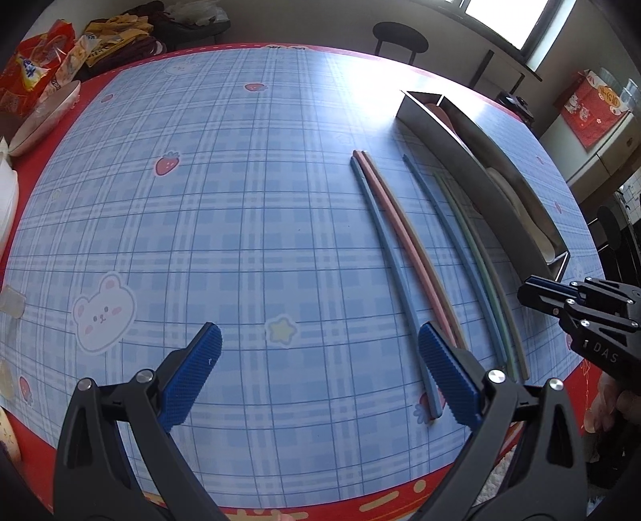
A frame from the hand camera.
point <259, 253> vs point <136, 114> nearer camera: point <259, 253>
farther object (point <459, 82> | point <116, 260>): point <459, 82>
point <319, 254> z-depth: 17.3 centimetres
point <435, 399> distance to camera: 13.6 centimetres
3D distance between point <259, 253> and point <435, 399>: 15.9 centimetres
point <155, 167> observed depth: 17.9 centimetres
